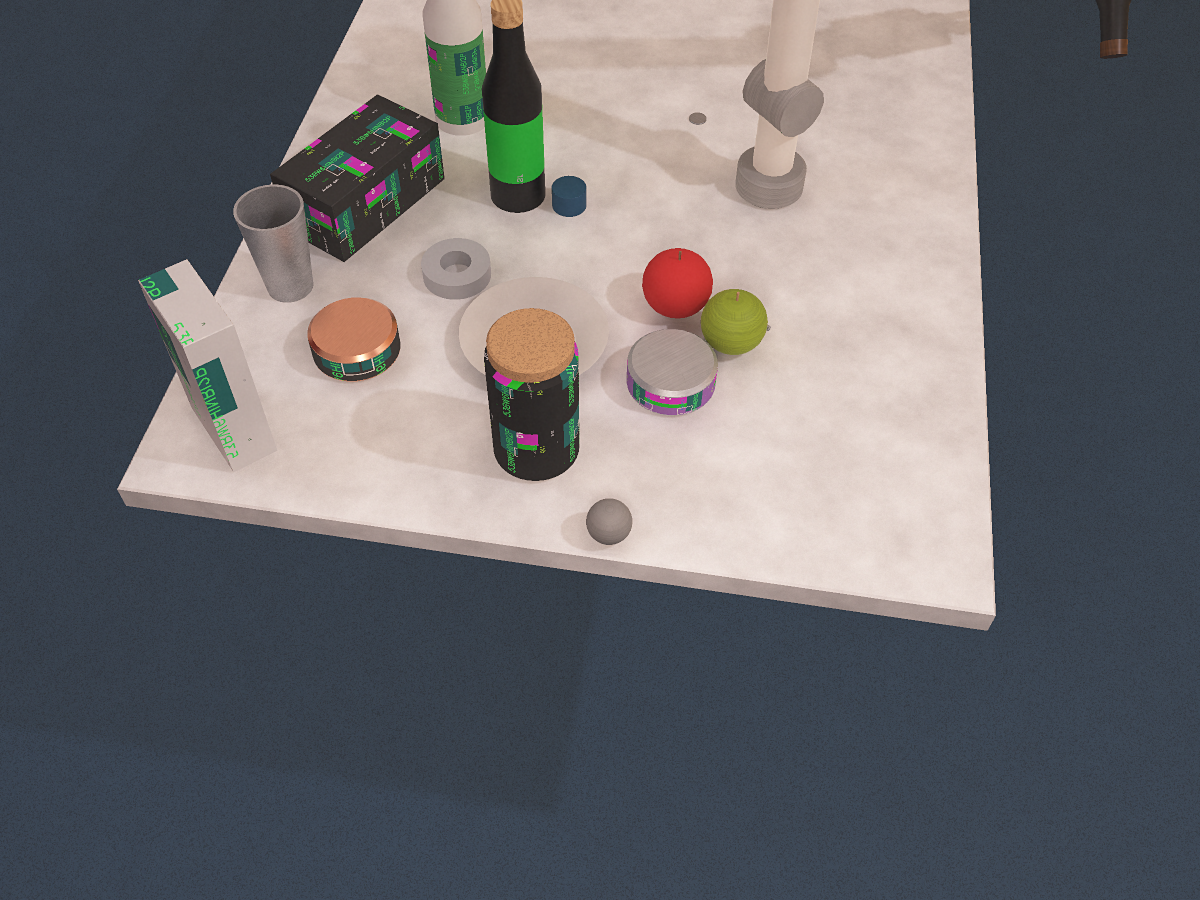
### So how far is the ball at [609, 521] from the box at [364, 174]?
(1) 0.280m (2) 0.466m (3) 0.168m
2

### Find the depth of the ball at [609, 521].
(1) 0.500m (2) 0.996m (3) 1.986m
2

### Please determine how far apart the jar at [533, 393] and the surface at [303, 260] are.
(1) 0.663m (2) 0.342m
2

